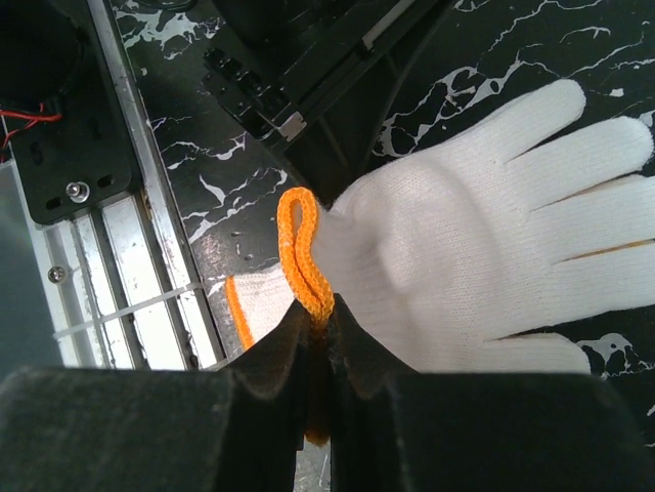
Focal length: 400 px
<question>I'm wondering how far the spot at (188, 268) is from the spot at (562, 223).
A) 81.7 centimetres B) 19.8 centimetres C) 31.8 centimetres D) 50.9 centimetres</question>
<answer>B</answer>
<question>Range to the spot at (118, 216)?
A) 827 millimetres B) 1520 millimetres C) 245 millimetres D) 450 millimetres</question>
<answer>C</answer>
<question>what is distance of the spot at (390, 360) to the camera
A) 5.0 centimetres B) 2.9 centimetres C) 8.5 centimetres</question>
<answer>C</answer>
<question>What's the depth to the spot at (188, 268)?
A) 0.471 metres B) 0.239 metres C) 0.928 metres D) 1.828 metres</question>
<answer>B</answer>
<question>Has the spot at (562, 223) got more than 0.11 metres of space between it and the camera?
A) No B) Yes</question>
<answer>B</answer>
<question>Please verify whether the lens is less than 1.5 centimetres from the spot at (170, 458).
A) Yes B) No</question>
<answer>B</answer>
